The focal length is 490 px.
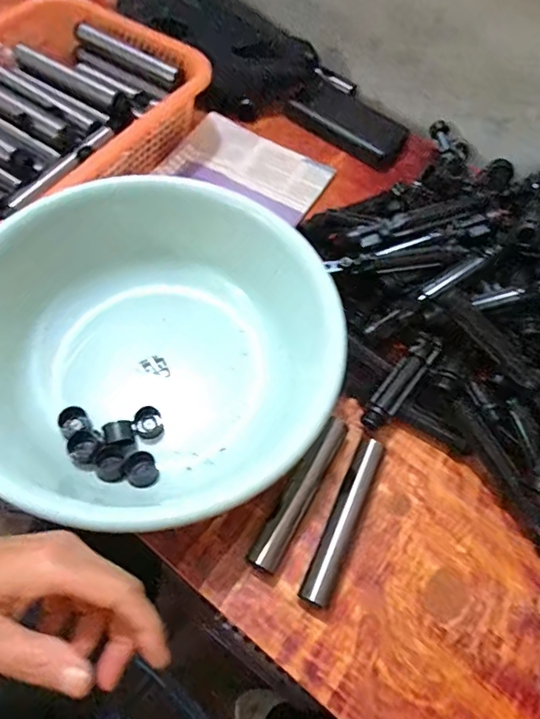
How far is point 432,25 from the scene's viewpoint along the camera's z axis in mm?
562

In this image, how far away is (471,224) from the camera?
18.59 inches

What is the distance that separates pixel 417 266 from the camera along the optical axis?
460 millimetres

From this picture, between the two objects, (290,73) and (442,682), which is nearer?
(442,682)

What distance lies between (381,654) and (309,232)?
0.396 m

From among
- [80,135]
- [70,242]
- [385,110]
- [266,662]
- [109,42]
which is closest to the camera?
[70,242]

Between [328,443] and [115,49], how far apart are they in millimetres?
541

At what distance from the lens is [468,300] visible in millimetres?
442

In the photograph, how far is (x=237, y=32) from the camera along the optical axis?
0.612 m

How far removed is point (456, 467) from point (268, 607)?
0.205m

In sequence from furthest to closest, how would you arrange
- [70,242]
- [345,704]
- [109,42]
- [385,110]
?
1. [385,110]
2. [109,42]
3. [70,242]
4. [345,704]

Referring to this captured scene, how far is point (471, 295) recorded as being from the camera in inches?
17.45

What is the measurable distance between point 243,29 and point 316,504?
0.577 metres

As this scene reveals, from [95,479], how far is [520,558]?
1.185 ft

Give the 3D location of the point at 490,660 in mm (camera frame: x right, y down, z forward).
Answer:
(167, 228, 369)

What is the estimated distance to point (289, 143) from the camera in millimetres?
627

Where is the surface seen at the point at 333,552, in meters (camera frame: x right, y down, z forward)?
(0.050, 0.152, 0.382)

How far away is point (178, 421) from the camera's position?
43.9 cm

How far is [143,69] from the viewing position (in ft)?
2.041

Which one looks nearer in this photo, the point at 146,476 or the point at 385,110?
the point at 146,476

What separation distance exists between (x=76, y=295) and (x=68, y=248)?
45 millimetres

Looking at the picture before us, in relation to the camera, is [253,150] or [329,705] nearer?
[329,705]

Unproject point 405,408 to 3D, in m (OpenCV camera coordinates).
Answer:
(0.121, 0.044, 0.437)
